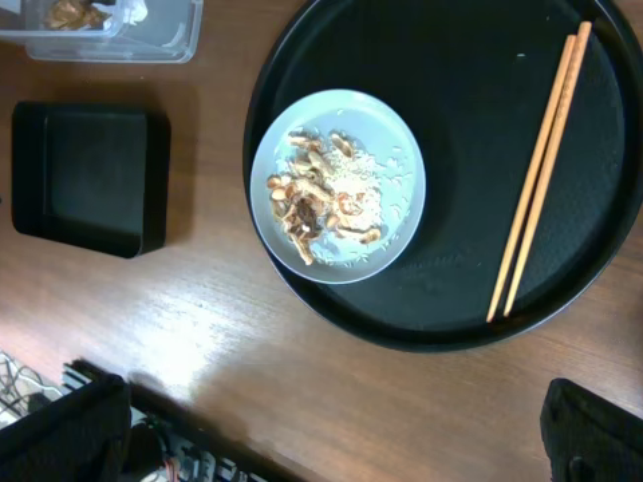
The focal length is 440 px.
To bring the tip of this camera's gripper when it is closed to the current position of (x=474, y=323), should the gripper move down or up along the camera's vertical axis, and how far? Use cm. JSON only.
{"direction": "down", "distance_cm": 4.0}

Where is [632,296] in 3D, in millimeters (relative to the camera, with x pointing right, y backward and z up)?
(247, -334, -44)

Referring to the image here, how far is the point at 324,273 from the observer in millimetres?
439

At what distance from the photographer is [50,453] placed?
0.232 ft

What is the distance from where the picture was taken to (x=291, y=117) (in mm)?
443

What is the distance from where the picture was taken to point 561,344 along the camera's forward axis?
361 millimetres

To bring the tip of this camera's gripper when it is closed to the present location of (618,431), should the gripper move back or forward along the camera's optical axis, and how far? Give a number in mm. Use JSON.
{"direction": "back", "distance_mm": 26}

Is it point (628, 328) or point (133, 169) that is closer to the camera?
point (628, 328)

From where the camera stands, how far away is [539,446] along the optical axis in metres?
0.375

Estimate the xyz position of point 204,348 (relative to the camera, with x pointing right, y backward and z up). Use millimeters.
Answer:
(-146, -546, -134)

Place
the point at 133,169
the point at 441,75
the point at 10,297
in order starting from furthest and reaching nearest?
the point at 10,297
the point at 133,169
the point at 441,75

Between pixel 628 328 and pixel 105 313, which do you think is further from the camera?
pixel 105 313

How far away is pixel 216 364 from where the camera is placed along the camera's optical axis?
0.538m

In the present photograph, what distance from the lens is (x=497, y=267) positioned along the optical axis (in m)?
0.377

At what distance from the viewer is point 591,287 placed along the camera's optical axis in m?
0.348

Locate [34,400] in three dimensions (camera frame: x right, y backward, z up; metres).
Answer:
(-1.441, -2.206, -0.804)

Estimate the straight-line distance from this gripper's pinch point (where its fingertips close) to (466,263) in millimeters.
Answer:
321

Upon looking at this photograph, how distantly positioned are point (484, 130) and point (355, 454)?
350mm

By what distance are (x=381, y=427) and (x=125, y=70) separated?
21.08 inches

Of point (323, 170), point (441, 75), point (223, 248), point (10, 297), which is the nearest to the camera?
point (441, 75)

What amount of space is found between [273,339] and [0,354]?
248.8cm

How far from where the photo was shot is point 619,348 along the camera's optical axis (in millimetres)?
341

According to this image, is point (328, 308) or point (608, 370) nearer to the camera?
point (608, 370)

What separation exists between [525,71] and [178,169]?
39.6 centimetres

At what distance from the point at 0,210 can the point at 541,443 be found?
0.836 metres

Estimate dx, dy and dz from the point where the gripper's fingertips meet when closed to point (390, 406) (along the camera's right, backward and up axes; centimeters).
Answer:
(6.7, -34.2, -13.2)

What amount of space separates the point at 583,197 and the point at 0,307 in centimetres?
87.1
